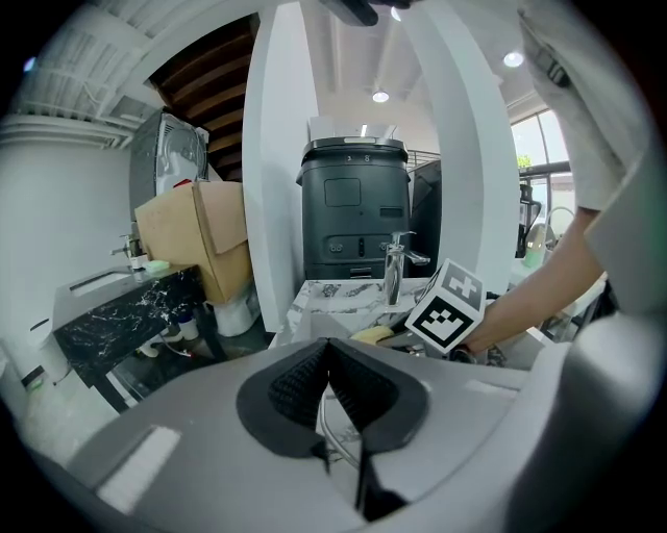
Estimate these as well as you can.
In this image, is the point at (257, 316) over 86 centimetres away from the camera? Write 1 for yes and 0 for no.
1
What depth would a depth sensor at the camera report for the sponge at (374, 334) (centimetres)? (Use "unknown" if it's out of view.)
27.8 centimetres
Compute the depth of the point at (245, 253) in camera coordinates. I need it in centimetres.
68.2 centimetres
